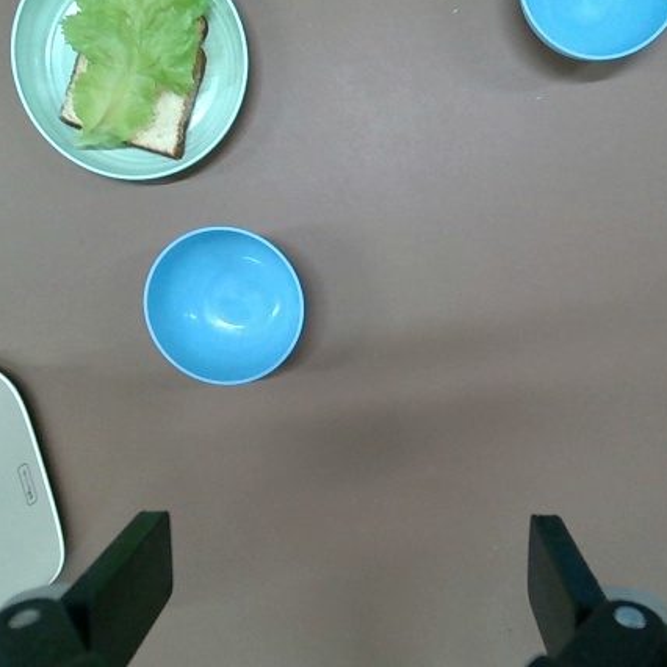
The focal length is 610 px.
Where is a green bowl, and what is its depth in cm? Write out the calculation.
Location: (44, 60)
Edges: (11, 57), (246, 57)
Apparent span = 246 - 11 = 235 px
True span ≈ 19.8 cm
Depth = focal length · true span / apparent span = 610 · 19.8 / 235 = 51.4 cm
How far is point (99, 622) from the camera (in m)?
0.114
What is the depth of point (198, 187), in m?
0.549
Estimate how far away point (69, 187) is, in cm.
54.8
